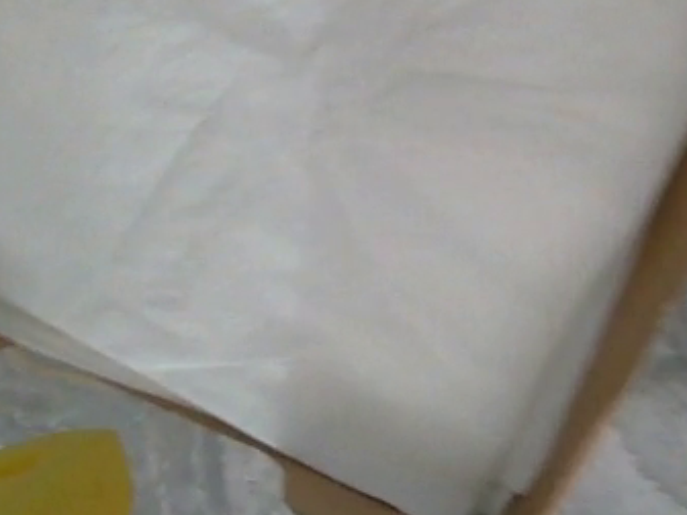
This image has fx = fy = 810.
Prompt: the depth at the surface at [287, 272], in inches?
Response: 9.1 in

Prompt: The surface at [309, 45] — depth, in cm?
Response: 22.6 cm

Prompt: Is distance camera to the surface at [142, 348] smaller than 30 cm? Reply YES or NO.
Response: YES

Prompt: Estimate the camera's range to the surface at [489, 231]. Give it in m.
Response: 0.233 m

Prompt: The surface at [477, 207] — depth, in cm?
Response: 23.2 cm

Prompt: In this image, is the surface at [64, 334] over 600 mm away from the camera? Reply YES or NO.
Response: NO

